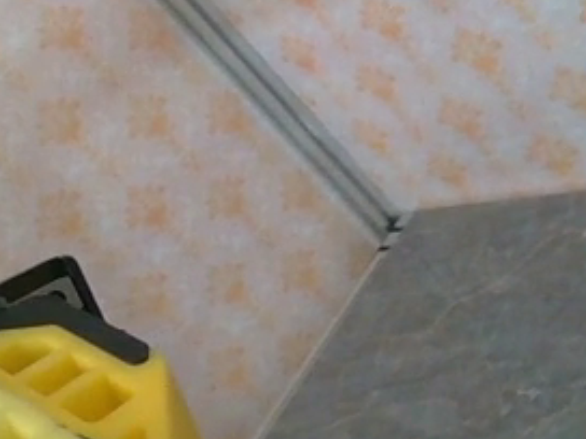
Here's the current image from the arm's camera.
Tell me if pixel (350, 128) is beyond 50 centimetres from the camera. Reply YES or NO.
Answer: YES
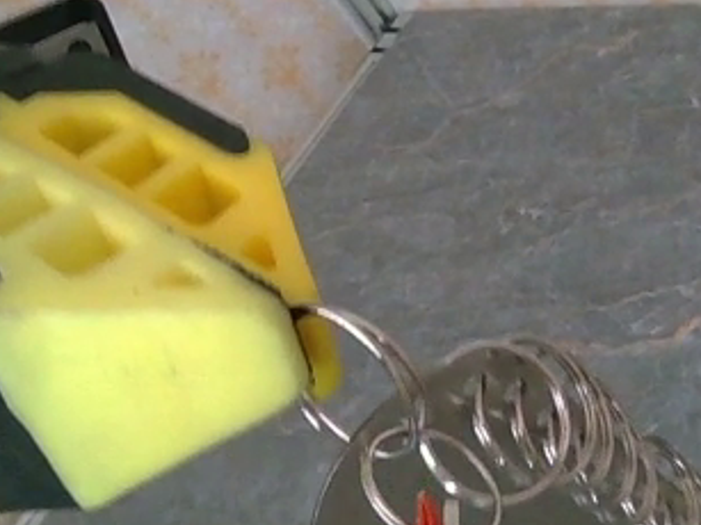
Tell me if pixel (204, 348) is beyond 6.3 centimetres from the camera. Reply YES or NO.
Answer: YES
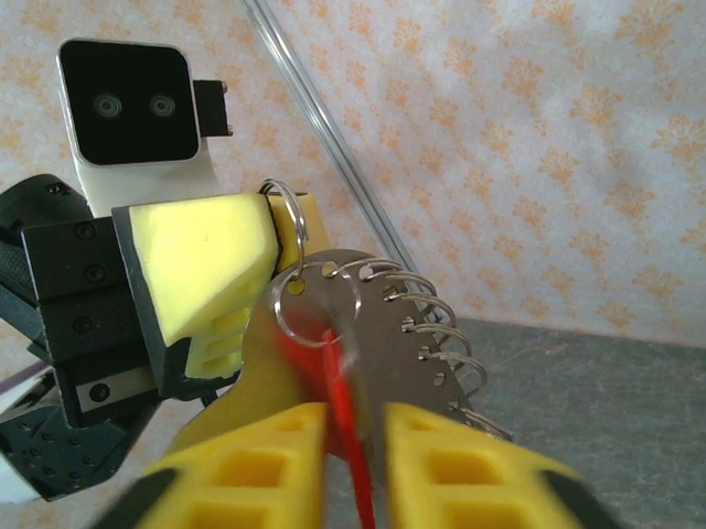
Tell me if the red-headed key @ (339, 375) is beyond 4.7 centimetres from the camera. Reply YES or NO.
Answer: YES
